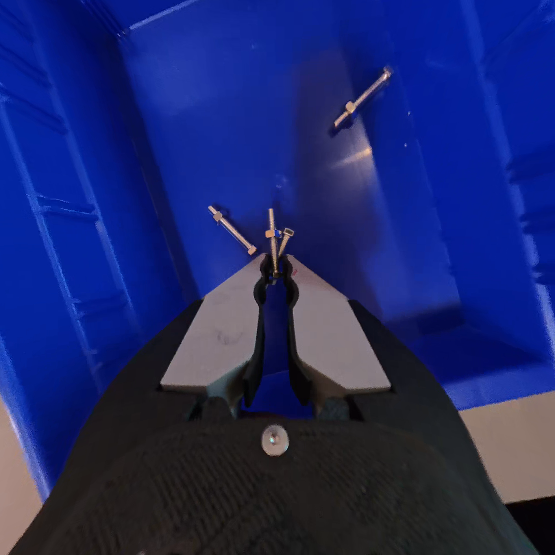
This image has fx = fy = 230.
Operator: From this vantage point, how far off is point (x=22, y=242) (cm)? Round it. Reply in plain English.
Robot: Point (x=22, y=242) appears at a camera distance of 9 centimetres.
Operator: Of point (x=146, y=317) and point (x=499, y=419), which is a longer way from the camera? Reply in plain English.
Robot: Between point (x=499, y=419) and point (x=146, y=317), the one that lies farther from the camera is point (x=499, y=419).
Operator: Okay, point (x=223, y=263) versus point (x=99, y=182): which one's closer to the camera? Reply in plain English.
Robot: Of point (x=223, y=263) and point (x=99, y=182), the camera is closer to point (x=99, y=182).
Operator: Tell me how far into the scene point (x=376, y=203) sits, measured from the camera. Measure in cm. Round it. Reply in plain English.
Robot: Looking through the camera, point (x=376, y=203) is about 16 centimetres away.
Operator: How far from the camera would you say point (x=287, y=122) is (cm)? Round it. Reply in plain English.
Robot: Point (x=287, y=122) has a depth from the camera of 16 centimetres.
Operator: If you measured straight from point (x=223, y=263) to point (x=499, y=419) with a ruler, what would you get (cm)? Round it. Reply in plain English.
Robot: The segment joining point (x=223, y=263) and point (x=499, y=419) has a length of 22 centimetres.
